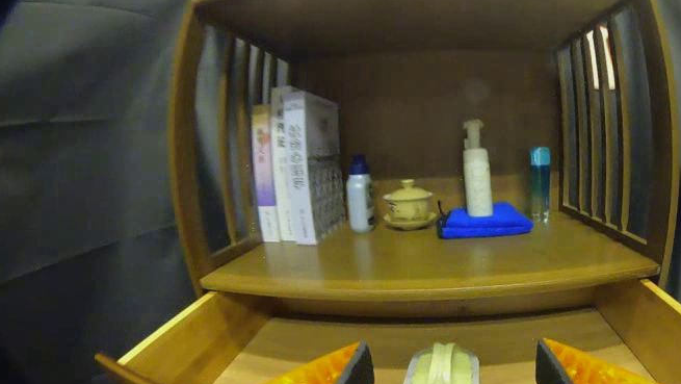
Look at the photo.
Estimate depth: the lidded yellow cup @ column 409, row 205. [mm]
Roughly 525 millimetres.
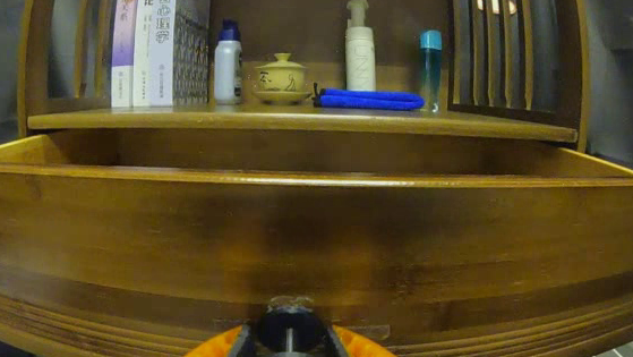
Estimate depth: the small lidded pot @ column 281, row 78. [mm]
Roughly 498 millimetres.
